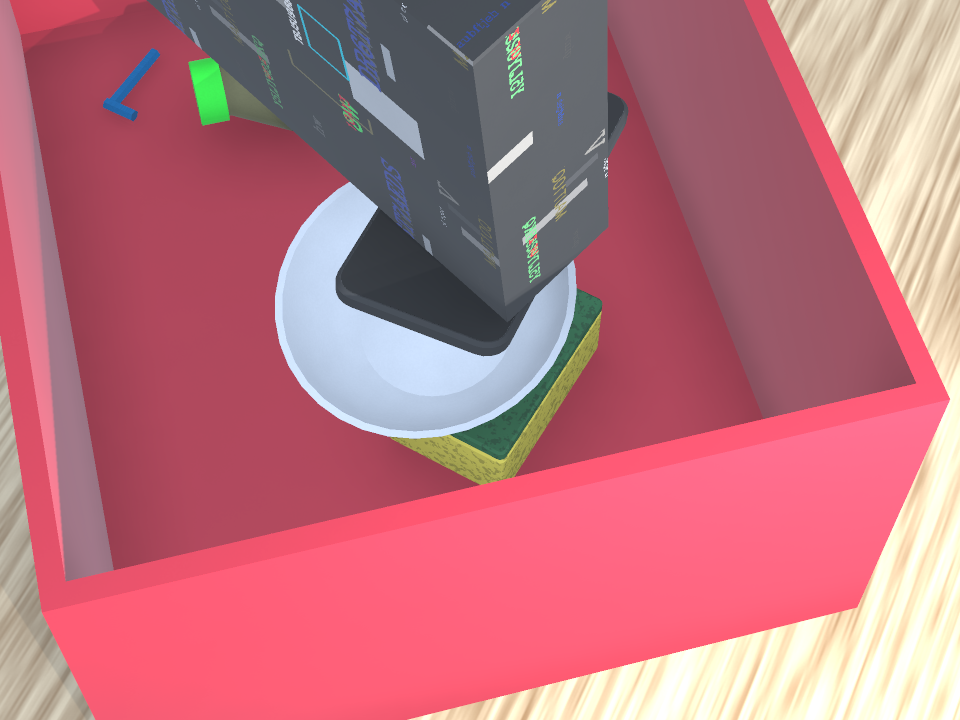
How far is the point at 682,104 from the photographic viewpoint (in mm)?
807

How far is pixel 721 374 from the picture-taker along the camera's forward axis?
802mm

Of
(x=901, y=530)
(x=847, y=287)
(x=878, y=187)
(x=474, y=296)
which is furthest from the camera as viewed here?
(x=878, y=187)

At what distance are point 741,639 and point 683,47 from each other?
25.3 cm

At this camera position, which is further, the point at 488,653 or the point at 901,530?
the point at 901,530

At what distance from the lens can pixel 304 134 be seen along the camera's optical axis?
2.344 feet

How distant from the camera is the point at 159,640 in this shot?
60.0cm

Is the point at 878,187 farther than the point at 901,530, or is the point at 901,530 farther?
the point at 878,187

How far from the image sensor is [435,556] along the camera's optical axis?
60.1 centimetres

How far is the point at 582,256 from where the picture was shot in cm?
83.4

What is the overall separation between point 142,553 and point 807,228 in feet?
0.989

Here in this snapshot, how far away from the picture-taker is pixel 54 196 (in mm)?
850

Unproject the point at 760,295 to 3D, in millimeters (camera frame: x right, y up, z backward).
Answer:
(116, 27, -755)

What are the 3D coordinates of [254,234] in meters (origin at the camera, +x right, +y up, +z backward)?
(-0.104, 0.058, -0.840)

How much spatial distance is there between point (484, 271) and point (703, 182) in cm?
17.7

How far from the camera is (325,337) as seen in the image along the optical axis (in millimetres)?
753

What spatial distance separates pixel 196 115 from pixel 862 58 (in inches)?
12.88
